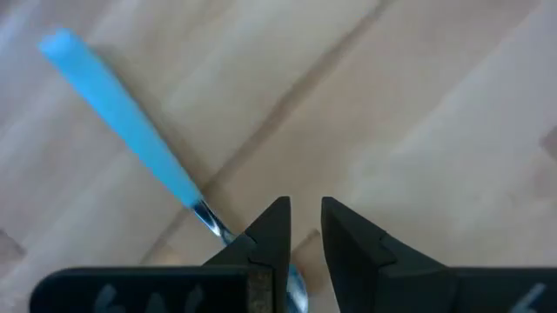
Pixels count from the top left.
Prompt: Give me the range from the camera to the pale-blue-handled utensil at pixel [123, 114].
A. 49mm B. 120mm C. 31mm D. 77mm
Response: B

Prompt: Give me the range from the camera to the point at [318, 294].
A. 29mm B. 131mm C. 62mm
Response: B

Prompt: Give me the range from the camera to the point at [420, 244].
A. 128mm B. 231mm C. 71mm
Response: A

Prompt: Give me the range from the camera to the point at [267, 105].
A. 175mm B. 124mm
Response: B

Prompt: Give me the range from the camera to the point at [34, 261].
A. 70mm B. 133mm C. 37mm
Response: B

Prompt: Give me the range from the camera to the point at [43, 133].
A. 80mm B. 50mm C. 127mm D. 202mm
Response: C

